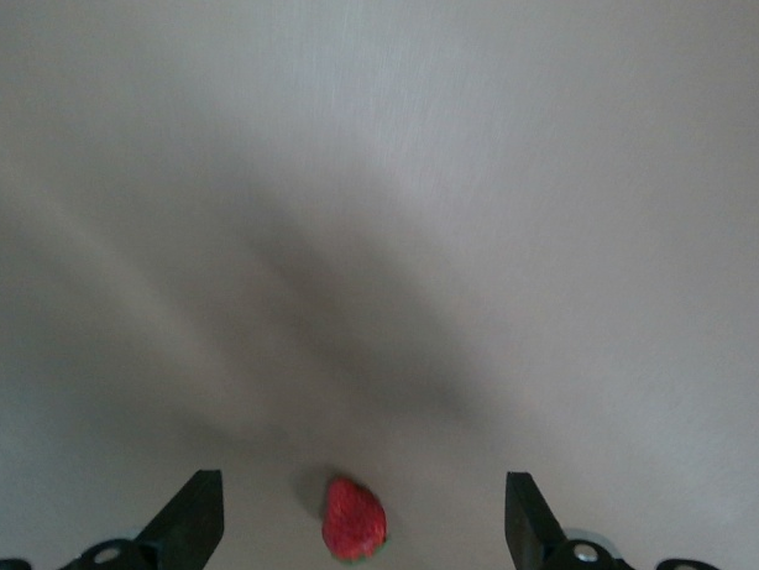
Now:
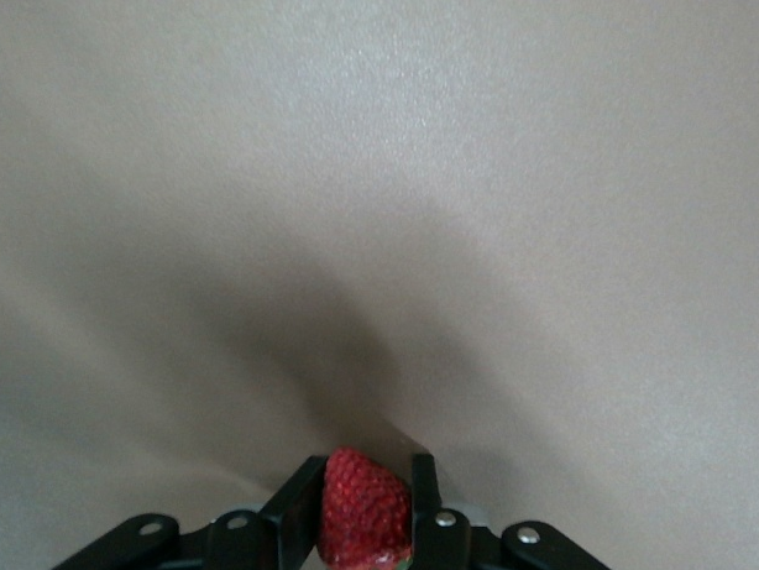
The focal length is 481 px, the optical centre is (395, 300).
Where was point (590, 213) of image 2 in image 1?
[499, 330]
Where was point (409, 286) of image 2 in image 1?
[384, 374]
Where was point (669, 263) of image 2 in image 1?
[549, 359]
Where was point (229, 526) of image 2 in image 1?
on the gripper
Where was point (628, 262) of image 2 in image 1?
[523, 359]
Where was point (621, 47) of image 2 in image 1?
[518, 233]
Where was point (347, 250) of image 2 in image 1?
[345, 353]
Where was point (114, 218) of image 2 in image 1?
[198, 334]
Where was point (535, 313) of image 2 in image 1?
[464, 390]
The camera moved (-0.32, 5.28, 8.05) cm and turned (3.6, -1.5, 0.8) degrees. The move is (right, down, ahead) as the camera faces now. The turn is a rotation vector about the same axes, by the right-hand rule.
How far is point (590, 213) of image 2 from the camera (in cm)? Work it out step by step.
Match in image 1: (499, 330)
Lens distortion: small
With the camera's turn undone = (499, 330) rotated by (-3.6, 1.5, -0.8) degrees = (514, 359)
Shift in y = 359 - 213 = 146 px
Pixels from centre = 359 - 300 = 59 px
Depth = (focal length * move down - pixels from centre * move ahead) / shift = (481 * 5.28 - 59 * 8.05) / 146 = (2539.68 - 474.95) / 146 = 2064.73 / 146 = 14.1 cm
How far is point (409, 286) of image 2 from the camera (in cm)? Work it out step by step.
Match in image 1: (384, 374)
Lens distortion: small
With the camera's turn undone = (384, 374) rotated by (-3.6, 1.5, -0.8) degrees = (398, 405)
Shift in y = 405 - 286 = 119 px
Pixels from centre = 405 - 300 = 105 px
Depth = (focal length * move down - pixels from centre * move ahead) / shift = (481 * 5.28 - 105 * 8.05) / 119 = (2539.68 - 845.25) / 119 = 1694.43 / 119 = 14.2 cm
